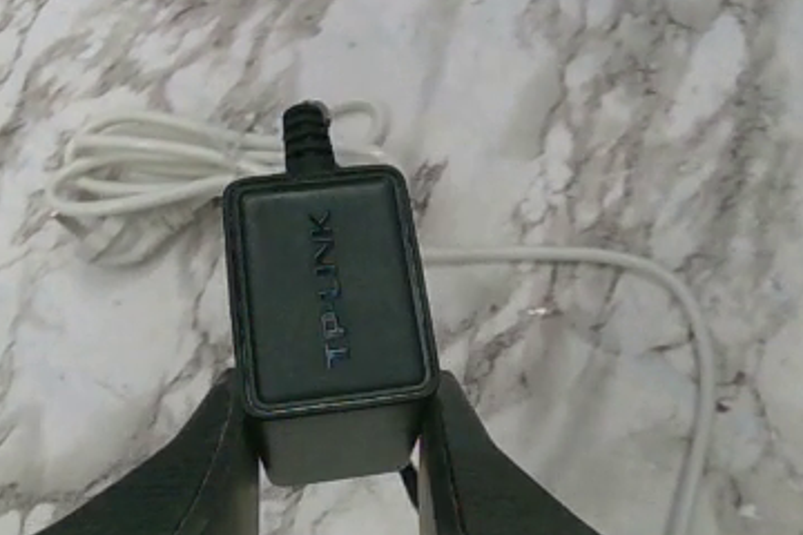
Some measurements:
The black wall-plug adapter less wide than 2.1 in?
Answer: Yes.
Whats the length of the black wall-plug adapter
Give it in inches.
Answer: Approximately 2.3 in.
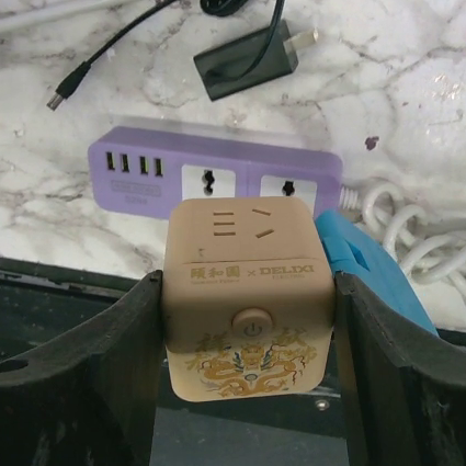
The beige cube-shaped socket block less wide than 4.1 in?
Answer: Yes.
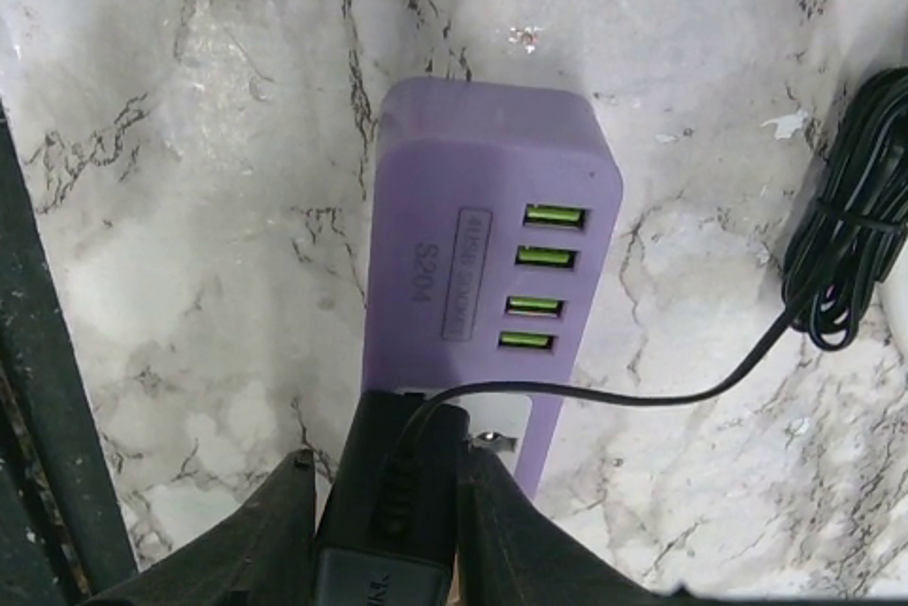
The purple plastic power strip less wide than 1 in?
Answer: No.
